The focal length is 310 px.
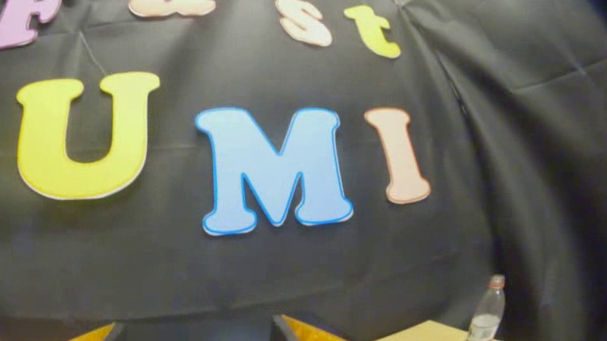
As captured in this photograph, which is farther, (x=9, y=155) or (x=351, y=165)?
(x=351, y=165)

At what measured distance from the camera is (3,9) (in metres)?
0.50

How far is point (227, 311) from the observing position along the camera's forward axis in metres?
0.56

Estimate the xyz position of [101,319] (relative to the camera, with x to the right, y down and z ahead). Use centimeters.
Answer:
(-37.2, 34.4, 44.2)

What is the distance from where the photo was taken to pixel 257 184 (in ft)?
2.22

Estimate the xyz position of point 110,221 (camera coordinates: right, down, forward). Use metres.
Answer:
(-0.375, 0.116, 0.511)

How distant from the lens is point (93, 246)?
48.0cm

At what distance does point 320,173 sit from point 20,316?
0.78 metres

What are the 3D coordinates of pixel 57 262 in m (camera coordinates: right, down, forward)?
(-0.467, 0.212, 0.431)

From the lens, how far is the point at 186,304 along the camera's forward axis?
533mm

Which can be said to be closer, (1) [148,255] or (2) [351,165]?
(1) [148,255]

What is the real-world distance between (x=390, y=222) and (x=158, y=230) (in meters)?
0.58

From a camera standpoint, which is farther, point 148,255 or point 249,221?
point 249,221

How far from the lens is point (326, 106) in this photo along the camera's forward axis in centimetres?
83.8

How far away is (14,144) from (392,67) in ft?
3.91

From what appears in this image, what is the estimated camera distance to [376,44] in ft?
3.51

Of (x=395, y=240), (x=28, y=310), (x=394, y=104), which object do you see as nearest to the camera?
(x=28, y=310)

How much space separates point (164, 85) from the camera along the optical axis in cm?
65.3

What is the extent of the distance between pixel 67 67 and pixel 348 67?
0.82 meters

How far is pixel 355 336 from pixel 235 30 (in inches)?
39.11

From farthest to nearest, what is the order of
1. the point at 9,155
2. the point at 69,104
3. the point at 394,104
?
the point at 394,104
the point at 69,104
the point at 9,155

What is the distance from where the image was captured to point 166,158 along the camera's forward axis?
603 millimetres

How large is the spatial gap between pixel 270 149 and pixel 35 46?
719 millimetres
